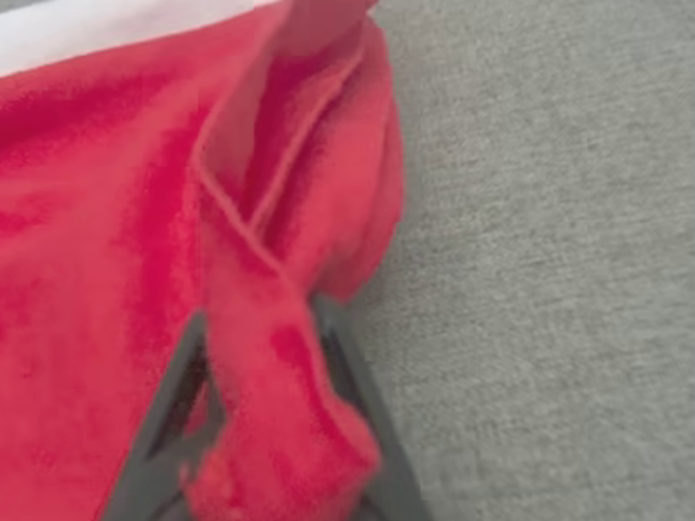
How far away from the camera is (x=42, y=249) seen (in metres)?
0.134

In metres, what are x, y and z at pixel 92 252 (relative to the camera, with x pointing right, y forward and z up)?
(-0.040, 0.130, 0.001)

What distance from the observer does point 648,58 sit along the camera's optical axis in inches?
6.44

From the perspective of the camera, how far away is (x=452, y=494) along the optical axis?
0.367 feet

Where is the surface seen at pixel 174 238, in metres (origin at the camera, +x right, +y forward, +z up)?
(-0.027, 0.131, 0.003)

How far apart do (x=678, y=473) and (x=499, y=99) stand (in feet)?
0.260

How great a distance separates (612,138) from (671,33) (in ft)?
0.106

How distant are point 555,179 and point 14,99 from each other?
0.101m

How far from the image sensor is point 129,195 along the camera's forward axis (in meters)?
0.137

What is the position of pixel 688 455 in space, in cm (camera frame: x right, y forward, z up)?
(4.1, 11.0, -2.4)

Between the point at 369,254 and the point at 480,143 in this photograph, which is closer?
the point at 369,254

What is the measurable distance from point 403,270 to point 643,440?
1.73 inches

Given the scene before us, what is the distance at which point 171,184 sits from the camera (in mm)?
139

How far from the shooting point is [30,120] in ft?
0.526

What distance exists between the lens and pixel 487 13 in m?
0.186

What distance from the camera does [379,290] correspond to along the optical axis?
13.7 cm

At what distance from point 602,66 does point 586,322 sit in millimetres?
61

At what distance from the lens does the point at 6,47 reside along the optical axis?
0.568ft
